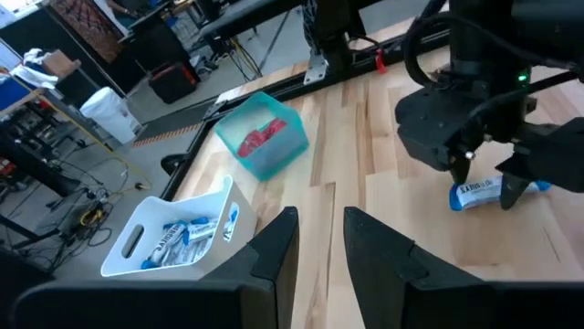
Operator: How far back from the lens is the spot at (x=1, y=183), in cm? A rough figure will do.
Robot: That's 398cm.
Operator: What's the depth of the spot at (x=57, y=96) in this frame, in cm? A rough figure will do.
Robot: Around 348cm.
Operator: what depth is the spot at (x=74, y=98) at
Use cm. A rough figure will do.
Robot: Its depth is about 367cm.
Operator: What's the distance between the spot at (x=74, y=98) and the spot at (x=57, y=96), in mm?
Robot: About 201mm, straight-line.
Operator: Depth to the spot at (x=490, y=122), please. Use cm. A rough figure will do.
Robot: Depth: 24cm.
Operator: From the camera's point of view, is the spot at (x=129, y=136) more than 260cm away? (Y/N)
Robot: Y
